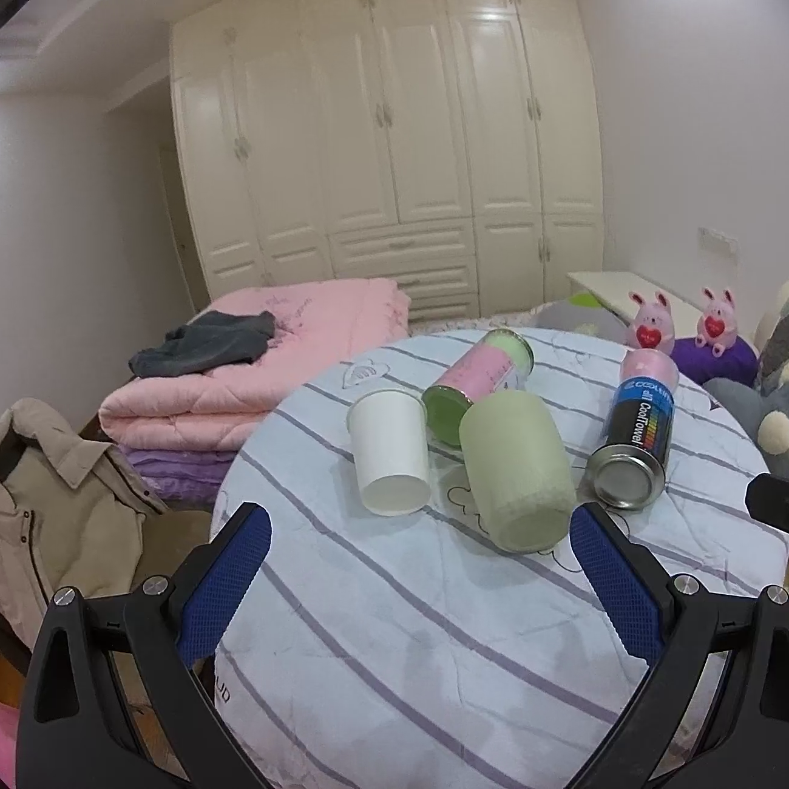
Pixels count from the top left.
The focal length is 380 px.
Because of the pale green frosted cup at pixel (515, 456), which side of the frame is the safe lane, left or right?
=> left
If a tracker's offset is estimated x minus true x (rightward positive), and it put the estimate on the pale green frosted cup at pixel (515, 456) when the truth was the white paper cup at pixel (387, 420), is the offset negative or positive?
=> positive
